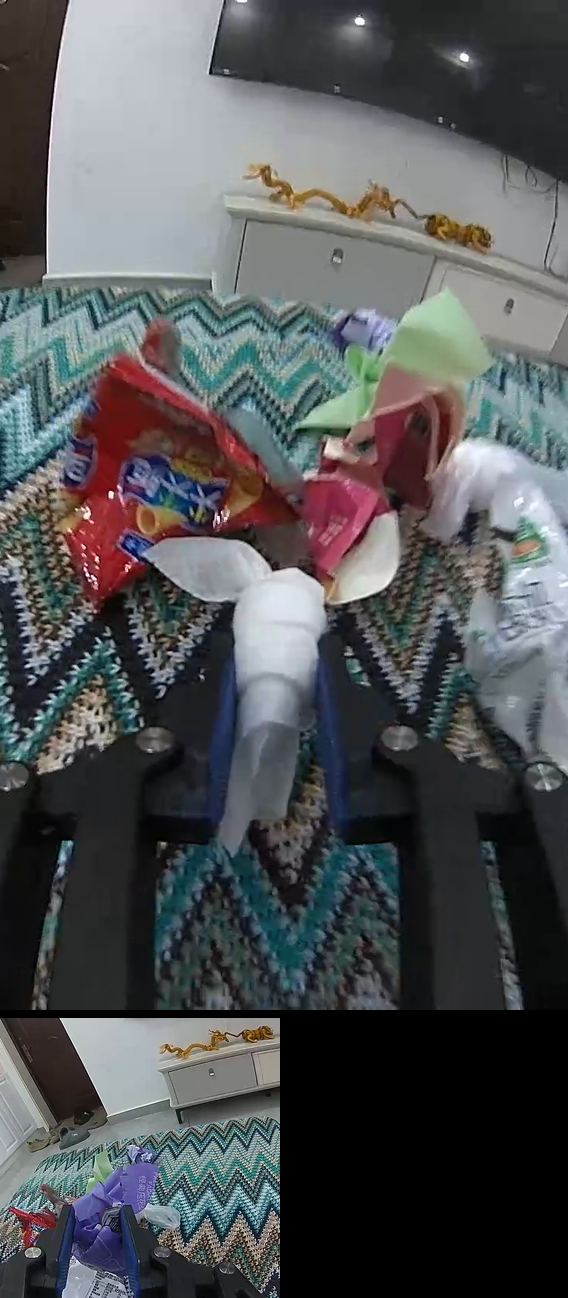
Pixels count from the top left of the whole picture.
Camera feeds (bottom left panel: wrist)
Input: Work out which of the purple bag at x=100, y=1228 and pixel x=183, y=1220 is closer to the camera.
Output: the purple bag at x=100, y=1228
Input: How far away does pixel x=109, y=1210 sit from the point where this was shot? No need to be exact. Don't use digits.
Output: twelve centimetres
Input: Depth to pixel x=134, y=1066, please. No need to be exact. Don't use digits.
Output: one hundred fifty-nine centimetres
